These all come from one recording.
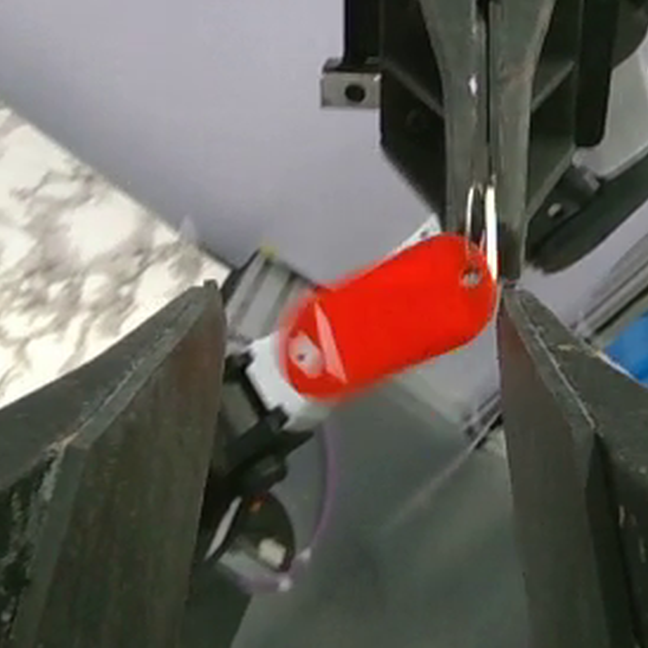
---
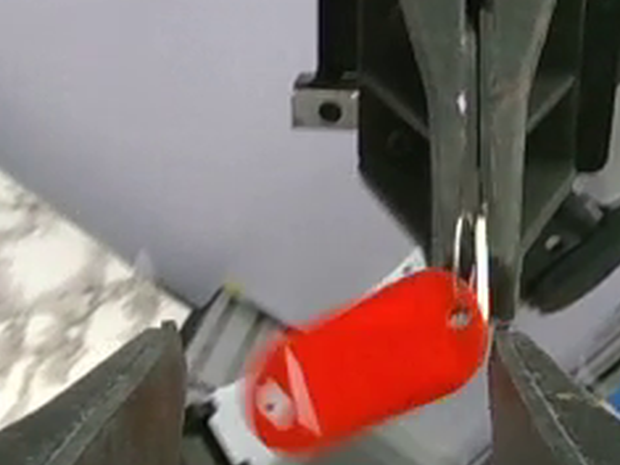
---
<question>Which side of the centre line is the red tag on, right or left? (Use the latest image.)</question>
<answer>right</answer>
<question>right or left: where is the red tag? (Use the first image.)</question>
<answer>right</answer>
